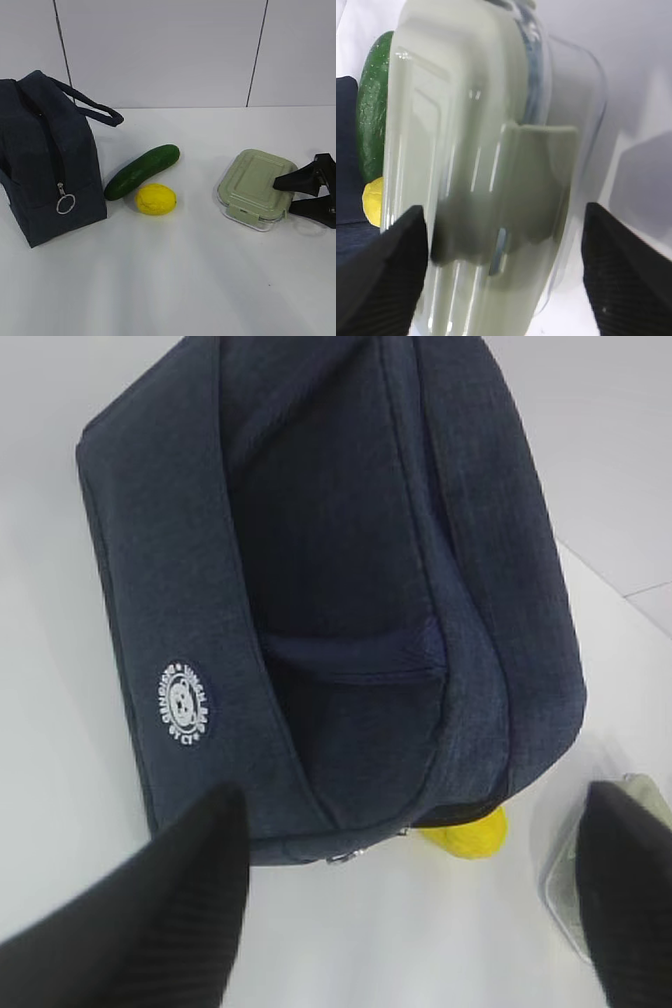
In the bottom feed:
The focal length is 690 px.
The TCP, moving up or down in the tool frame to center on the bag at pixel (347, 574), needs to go 0.5 inches up.
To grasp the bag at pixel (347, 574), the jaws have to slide left.
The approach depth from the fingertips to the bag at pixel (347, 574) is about 4.9 inches.
